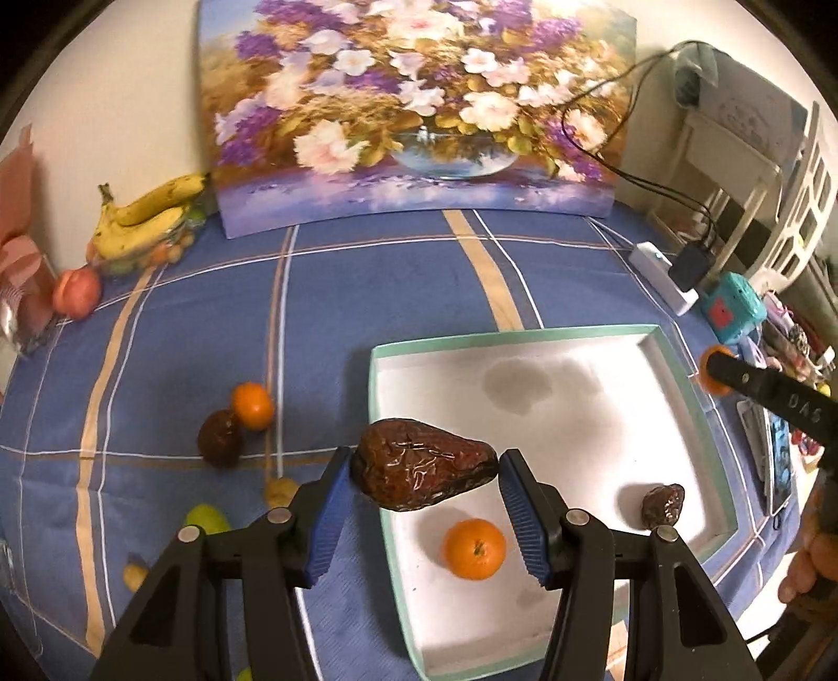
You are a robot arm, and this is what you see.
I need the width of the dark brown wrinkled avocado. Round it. It measures about 3 centimetres.
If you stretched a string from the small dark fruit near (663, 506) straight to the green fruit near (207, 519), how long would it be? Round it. They're about 31 centimetres apart.
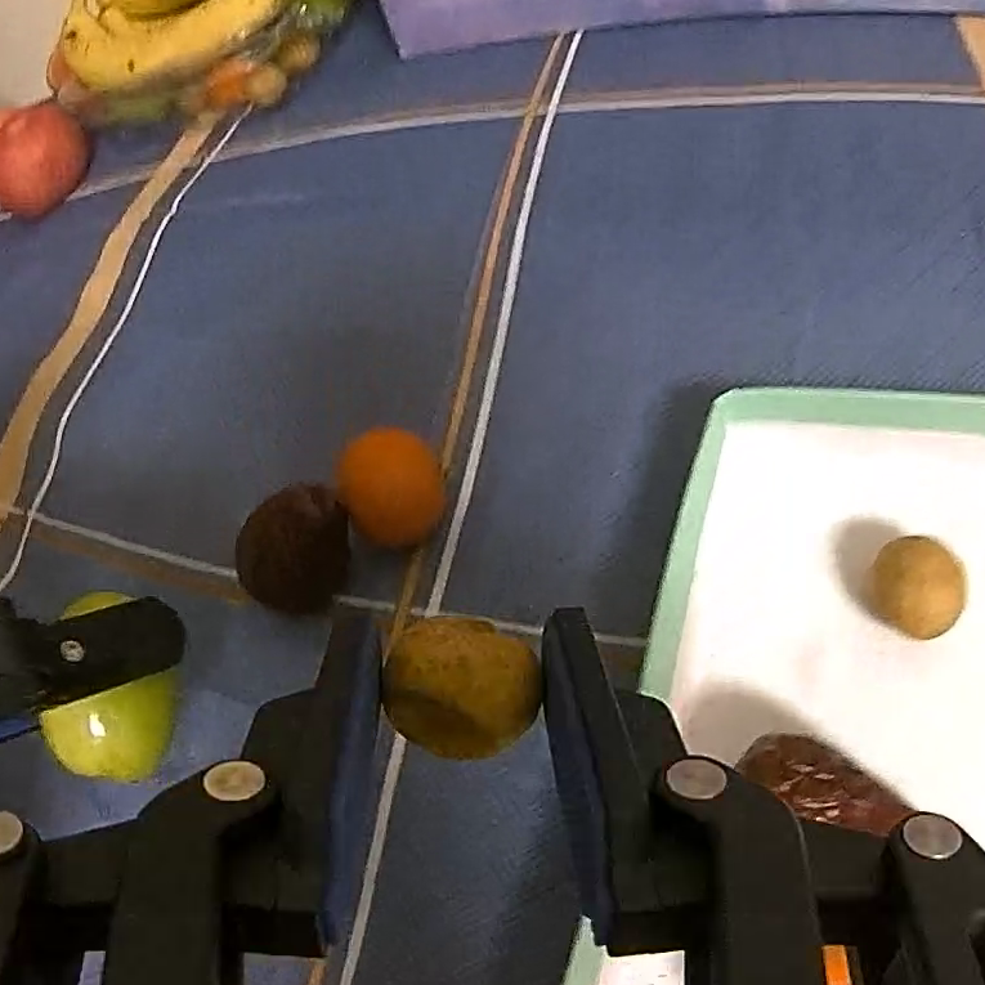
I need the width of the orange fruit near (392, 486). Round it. It measures about 3 centimetres.
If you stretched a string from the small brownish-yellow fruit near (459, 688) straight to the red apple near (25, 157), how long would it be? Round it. They're about 48 centimetres apart.
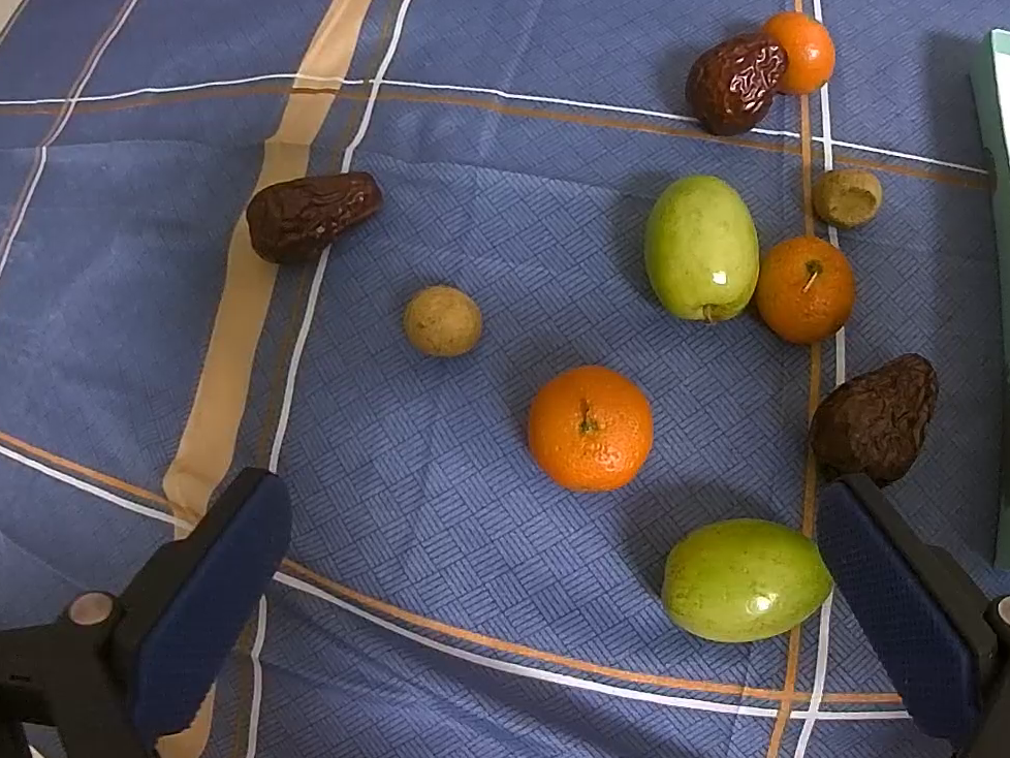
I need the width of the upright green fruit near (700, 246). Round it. It measures about 4 centimetres.
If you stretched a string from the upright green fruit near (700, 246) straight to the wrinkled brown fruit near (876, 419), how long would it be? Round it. They're about 8 centimetres apart.
